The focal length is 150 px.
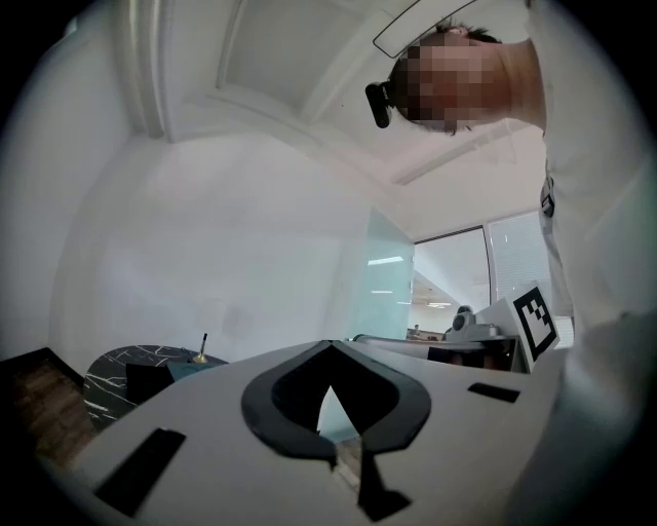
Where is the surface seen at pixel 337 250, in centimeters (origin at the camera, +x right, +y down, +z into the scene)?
(6.6, -11.2, 127.4)

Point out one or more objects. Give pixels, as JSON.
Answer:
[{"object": "round black marble table", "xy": [108, 378]}, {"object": "dark blue flat container", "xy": [150, 378]}]

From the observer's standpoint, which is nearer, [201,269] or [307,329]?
[201,269]

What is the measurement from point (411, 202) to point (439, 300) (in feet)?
8.105

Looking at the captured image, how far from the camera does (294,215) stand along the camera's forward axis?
113.3 centimetres

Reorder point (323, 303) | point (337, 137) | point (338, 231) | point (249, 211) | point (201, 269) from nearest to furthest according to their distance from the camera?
point (201, 269), point (249, 211), point (323, 303), point (338, 231), point (337, 137)

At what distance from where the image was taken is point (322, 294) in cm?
116.5

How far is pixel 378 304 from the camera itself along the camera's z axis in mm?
1411

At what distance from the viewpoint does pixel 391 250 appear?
1584 mm

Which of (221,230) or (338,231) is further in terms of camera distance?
(338,231)

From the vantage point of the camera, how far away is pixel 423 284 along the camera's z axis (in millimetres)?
2555

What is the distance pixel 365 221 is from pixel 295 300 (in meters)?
0.989

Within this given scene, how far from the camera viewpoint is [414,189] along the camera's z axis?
1.984m

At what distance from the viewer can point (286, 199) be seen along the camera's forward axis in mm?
1120

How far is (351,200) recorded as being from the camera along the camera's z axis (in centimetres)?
142.0

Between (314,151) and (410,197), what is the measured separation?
1.462m

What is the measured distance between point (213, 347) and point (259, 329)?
0.316 metres

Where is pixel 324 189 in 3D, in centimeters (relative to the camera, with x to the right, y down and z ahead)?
(-3.9, -65.9, 129.7)
